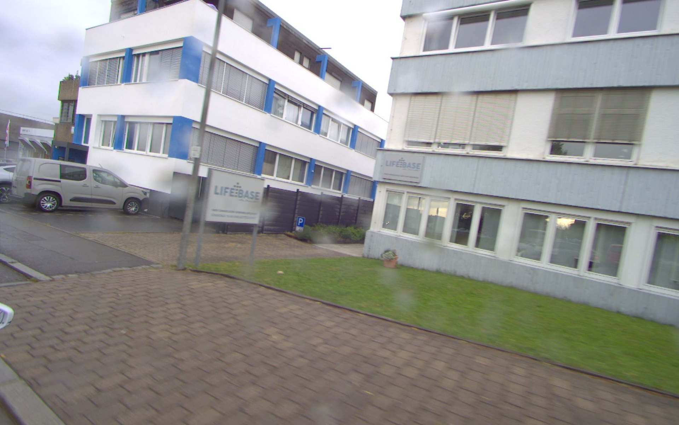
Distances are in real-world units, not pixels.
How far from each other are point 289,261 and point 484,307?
514 cm

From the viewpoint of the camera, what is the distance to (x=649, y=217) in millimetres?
9099

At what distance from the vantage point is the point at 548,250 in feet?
33.9

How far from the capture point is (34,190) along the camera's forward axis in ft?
37.3

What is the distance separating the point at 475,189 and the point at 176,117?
12226 mm

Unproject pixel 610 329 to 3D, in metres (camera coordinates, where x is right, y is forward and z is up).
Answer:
(5.05, 6.52, -1.93)

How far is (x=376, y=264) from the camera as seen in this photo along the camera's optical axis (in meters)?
11.9

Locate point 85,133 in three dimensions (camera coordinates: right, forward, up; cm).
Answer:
(-1507, 2056, 501)

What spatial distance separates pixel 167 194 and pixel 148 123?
390 centimetres

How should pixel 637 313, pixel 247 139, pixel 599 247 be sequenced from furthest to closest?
pixel 247 139, pixel 599 247, pixel 637 313

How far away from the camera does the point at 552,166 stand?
1017cm

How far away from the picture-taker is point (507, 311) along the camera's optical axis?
684 cm

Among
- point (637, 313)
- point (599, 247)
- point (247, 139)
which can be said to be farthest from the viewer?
point (247, 139)

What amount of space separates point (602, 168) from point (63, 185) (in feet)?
56.5

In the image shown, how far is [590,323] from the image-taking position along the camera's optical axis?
675cm

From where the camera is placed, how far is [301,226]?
15.1 meters

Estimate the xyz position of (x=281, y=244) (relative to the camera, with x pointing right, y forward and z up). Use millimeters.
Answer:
(-2233, 13058, -802)

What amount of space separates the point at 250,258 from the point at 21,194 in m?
9.36

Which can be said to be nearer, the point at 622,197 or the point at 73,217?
the point at 622,197

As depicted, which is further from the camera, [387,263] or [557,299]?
[387,263]

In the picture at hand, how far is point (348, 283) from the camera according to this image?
7.73 metres

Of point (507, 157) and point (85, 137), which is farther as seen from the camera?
point (85, 137)

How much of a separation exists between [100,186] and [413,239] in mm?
11986
